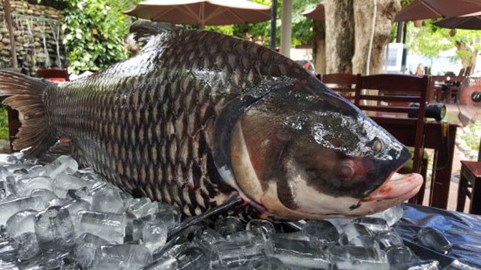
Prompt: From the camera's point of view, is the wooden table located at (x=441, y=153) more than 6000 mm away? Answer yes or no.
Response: no

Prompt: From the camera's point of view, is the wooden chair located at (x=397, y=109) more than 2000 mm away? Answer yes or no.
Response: yes

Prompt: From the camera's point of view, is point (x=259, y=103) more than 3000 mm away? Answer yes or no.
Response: no

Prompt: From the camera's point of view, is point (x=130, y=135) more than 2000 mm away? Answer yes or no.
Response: no

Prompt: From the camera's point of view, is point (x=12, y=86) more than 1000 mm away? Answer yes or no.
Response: yes

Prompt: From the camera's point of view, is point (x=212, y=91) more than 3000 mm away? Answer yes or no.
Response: no

